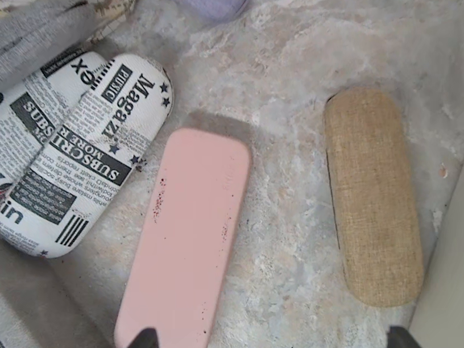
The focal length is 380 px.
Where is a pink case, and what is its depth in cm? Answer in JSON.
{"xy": [187, 235], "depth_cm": 29.8}
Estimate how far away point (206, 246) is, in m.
0.297
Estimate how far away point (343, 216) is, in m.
0.301
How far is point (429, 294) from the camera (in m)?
0.292
